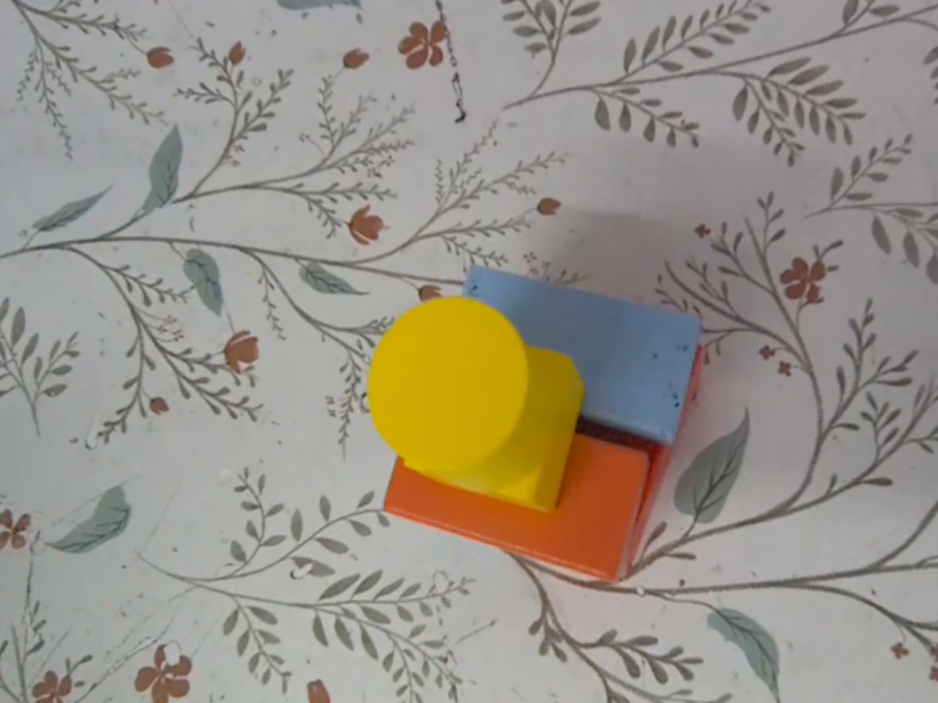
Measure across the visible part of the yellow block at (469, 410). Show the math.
True size: about 3.0 cm
Opposite edges: (449, 484), (497, 311)
Apparent size = sqrt((497 - 449)^2 + (484 - 311)^2) = 180 px
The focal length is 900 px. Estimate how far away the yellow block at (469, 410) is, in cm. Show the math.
Distance from the camera = focal length * true size / apparent size = 900 * 3.0 / 180 = 15.0 cm
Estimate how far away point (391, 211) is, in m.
0.283
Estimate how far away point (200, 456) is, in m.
0.276
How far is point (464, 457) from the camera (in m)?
0.155
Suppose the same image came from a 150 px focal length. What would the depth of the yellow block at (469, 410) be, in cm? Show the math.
Distance from the camera = focal length * true size / apparent size = 150 * 3.0 / 180 = 2.5 cm
